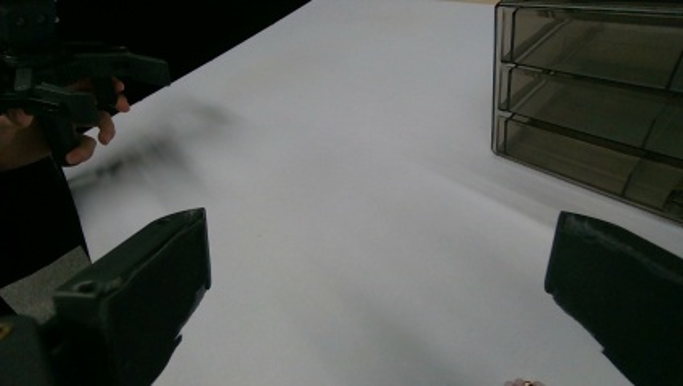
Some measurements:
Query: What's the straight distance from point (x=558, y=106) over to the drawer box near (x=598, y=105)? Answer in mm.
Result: 20 mm.
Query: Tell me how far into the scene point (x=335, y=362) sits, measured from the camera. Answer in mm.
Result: 186 mm.
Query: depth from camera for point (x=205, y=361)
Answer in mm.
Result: 209 mm.
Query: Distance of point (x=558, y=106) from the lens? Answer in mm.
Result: 192 mm.
